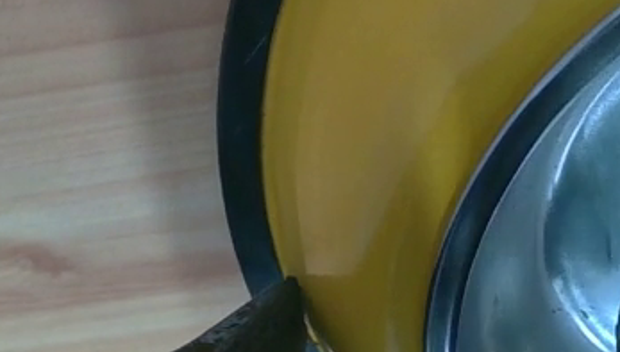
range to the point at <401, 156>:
112 millimeters.
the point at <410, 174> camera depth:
112 millimeters.
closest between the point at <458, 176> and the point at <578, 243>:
The point at <458, 176>.
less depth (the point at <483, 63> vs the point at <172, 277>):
The point at <483, 63>.
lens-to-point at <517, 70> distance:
101 millimeters.
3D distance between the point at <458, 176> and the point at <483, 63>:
17 millimeters.
